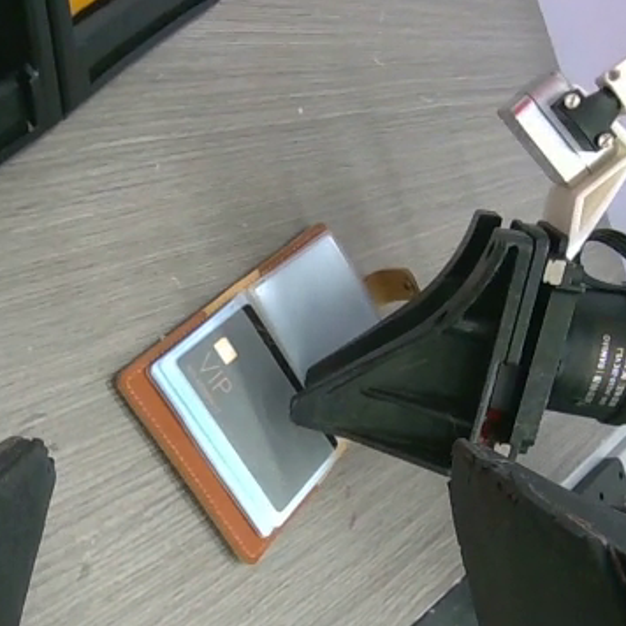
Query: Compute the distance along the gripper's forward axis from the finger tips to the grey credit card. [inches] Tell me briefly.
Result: The grey credit card is 4.7 in ahead.
